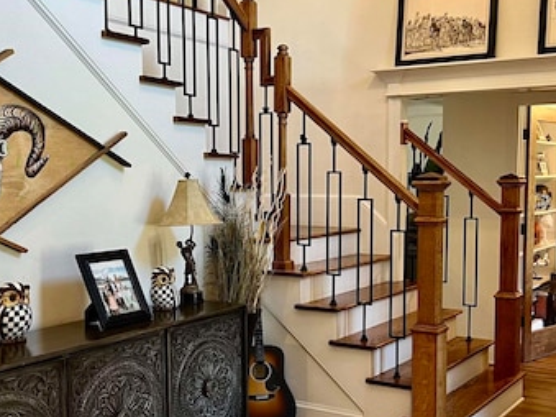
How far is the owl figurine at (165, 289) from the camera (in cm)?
344.1
